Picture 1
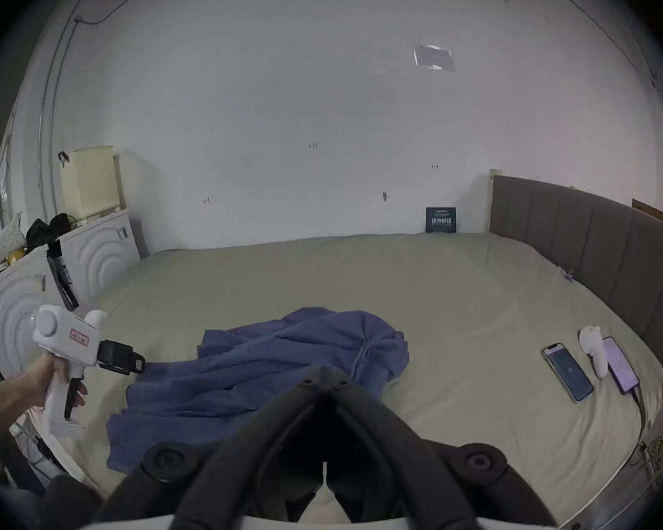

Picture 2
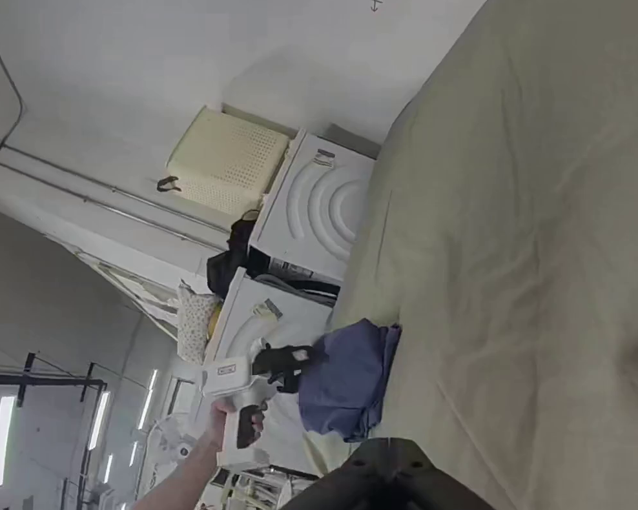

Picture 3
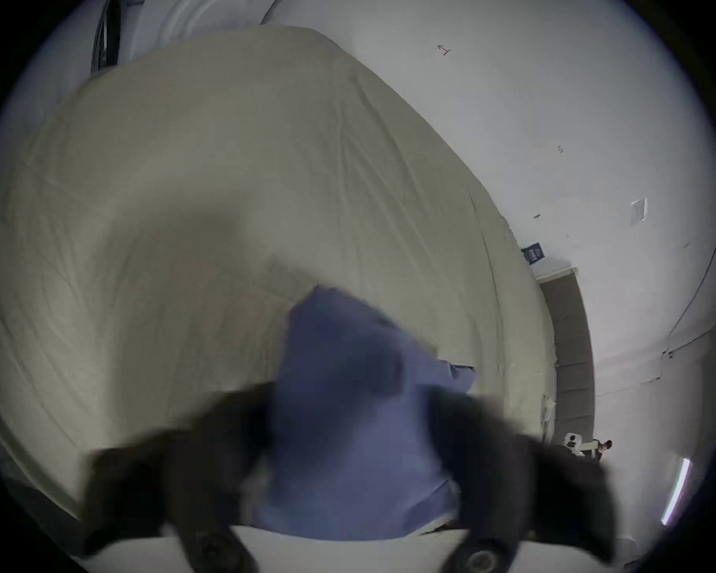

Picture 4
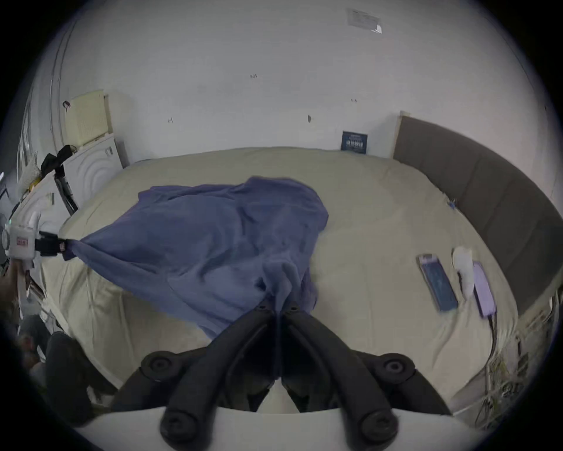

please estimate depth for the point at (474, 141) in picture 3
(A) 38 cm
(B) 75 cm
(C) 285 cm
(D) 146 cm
B
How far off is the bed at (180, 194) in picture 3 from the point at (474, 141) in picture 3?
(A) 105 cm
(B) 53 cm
A
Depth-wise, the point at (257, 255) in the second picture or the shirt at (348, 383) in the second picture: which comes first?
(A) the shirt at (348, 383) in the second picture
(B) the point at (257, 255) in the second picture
A
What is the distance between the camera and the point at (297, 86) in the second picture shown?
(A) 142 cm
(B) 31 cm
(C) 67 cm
A
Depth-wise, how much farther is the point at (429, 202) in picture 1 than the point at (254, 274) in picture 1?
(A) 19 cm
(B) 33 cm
B
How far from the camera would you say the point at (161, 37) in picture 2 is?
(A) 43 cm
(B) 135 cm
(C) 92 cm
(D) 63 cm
B
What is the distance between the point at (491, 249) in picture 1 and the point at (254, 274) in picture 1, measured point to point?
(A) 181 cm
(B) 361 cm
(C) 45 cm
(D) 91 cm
D
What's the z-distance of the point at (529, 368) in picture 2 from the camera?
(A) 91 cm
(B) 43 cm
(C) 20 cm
C
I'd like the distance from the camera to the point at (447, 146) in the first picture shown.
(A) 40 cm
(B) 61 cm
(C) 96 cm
C
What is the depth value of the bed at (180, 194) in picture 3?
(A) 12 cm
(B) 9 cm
A
